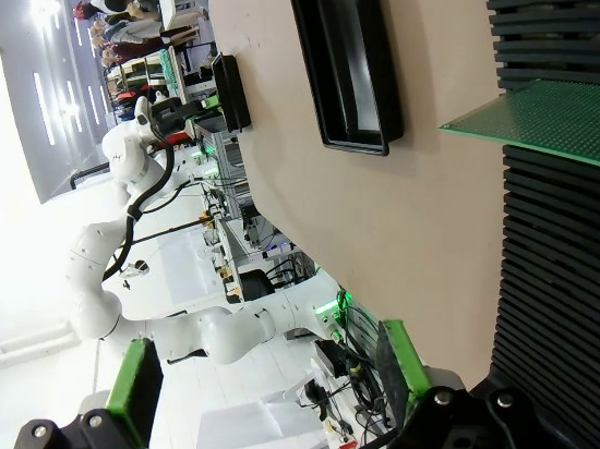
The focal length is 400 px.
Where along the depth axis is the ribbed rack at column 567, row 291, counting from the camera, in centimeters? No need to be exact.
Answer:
20 cm.
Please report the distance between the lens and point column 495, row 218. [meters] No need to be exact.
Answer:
0.27 m.
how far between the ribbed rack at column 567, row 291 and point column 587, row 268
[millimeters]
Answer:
24 mm.
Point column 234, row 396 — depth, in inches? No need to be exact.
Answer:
128 in.
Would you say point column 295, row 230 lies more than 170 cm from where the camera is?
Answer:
No.
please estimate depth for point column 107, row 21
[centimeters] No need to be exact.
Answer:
423 cm.
